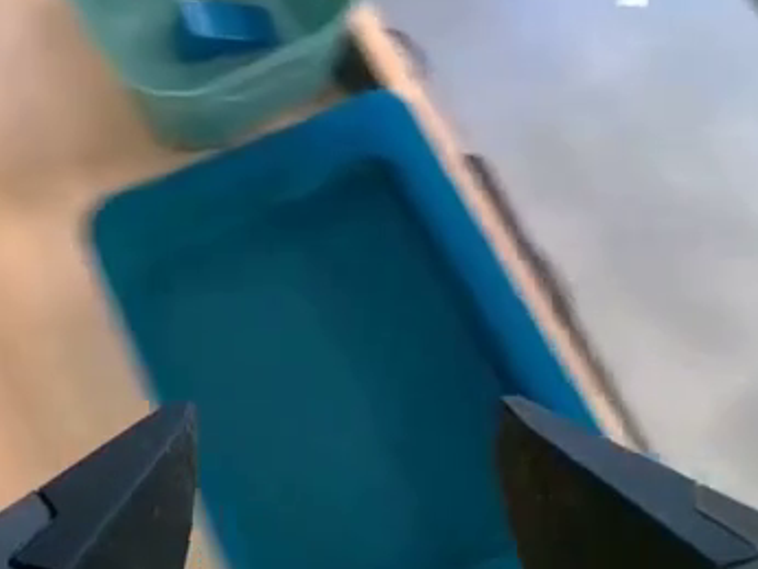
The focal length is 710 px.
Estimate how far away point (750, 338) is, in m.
1.324
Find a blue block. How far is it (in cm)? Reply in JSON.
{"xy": [220, 29], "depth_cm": 44.6}
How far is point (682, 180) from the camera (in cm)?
142.7
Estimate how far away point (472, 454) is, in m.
0.392
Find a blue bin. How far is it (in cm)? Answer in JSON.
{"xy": [323, 307], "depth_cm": 41.4}
